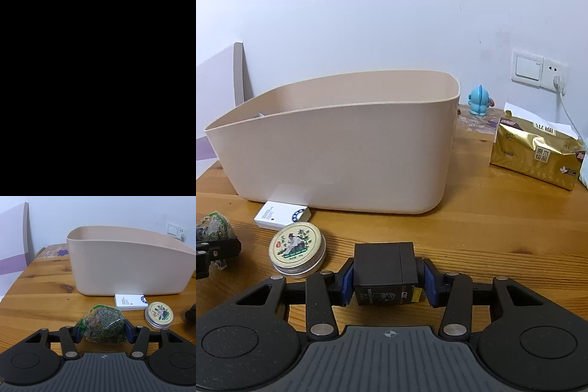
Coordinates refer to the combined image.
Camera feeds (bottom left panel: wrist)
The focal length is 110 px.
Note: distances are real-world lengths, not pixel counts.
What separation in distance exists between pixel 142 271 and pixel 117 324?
105 mm

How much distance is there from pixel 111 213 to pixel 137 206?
0.151 metres

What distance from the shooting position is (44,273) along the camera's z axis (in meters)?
0.313

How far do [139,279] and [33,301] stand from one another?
22.6 cm

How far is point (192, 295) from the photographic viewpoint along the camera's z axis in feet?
0.783

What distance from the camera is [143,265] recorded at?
170 mm

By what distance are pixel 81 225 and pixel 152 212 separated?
1.301ft

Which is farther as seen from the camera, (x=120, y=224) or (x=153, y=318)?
(x=120, y=224)

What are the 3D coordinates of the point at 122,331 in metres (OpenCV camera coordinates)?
(0.029, 0.045, 0.127)

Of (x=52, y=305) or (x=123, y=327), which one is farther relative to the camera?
(x=52, y=305)

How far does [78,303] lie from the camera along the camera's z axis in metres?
0.221

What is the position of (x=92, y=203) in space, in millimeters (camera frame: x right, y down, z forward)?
(-32, -450, 423)

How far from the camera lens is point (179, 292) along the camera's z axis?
0.761 feet

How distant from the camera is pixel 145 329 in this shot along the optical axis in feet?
0.316

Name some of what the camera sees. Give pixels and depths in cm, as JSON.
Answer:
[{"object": "herb bag", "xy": [105, 325], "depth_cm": 12.7}]

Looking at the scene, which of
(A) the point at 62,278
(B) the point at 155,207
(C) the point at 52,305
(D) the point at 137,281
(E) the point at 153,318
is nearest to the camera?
(E) the point at 153,318

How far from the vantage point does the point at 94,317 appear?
134 millimetres

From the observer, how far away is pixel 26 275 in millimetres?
310
